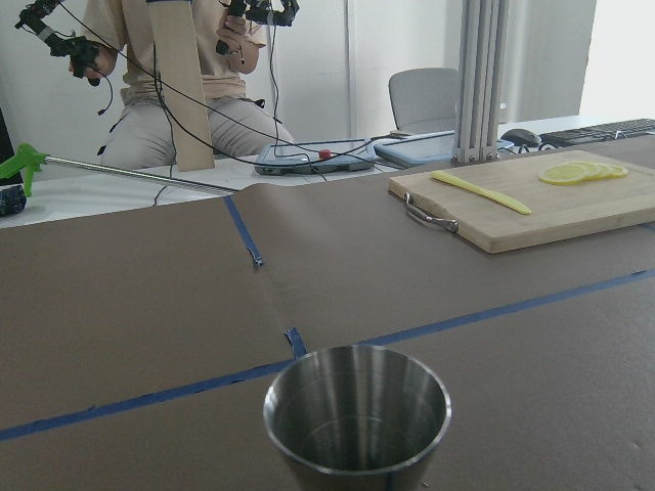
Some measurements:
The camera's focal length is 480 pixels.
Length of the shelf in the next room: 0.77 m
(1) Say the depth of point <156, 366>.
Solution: 32.8 cm
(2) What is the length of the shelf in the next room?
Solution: 0.77 m
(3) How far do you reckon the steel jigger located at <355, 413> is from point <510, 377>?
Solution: 18.8 cm
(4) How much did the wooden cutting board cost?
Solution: Can't tell from the photo.
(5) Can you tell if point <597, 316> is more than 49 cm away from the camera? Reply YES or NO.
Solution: NO
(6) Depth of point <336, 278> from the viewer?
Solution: 43.0 cm
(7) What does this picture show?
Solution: A brown-covered work table holds a metal cup and a cutting board with yellow slices and a yellow knife, while a person holding black devices sits behind it.
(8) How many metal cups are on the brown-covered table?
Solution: There is one metal cup.
